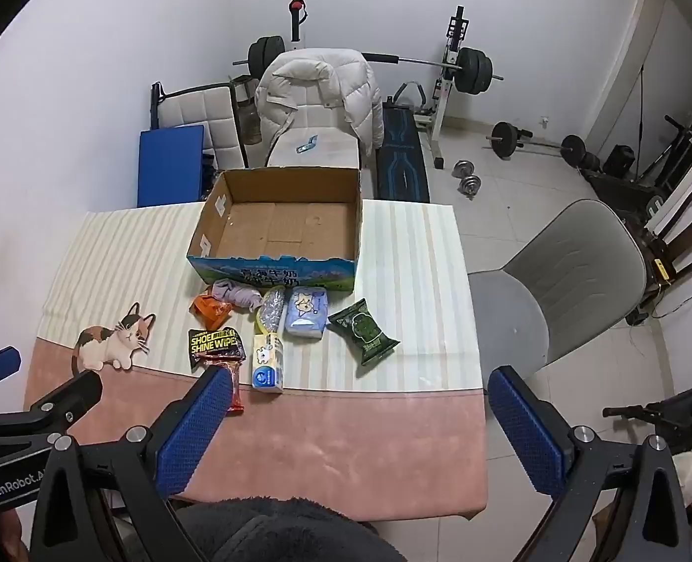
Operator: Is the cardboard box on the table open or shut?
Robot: Open
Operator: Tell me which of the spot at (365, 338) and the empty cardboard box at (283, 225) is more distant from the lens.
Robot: The empty cardboard box is more distant.
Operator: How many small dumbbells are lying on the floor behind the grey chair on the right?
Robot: Two
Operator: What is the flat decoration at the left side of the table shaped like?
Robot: A cat
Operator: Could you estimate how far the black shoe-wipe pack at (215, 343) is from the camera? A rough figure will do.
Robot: 538 millimetres, roughly.
